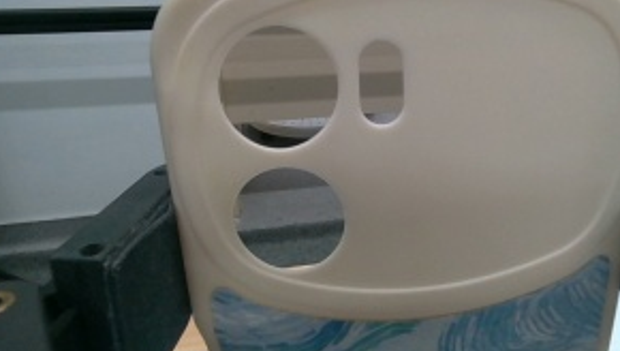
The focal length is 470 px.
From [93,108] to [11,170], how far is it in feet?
0.96

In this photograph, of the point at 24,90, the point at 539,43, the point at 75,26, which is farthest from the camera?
the point at 24,90

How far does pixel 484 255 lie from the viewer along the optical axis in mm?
76

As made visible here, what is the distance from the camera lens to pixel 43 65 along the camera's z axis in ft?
4.03

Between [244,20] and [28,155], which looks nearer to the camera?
[244,20]

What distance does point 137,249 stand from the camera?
72 mm

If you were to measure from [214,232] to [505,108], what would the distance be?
0.05m

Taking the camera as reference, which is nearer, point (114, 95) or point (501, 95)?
point (501, 95)

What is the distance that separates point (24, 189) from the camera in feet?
4.53

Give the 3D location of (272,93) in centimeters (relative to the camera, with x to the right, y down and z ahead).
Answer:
(-10.2, -23.1, 130.7)

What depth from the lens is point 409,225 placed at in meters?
0.07

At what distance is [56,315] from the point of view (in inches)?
2.71

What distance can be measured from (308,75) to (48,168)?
0.76 metres

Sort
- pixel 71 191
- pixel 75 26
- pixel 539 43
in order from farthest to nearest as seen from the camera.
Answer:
1. pixel 71 191
2. pixel 75 26
3. pixel 539 43

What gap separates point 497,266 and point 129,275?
0.06 metres

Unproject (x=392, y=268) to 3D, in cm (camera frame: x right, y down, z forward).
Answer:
(1.4, 1.5, 7.7)

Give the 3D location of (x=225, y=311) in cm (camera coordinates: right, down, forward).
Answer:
(-1.4, 2.3, 8.1)

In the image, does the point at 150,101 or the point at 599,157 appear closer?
the point at 599,157

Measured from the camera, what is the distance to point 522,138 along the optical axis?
0.07 m

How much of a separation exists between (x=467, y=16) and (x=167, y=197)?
0.187ft

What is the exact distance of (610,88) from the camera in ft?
0.22

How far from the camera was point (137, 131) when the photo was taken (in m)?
1.33
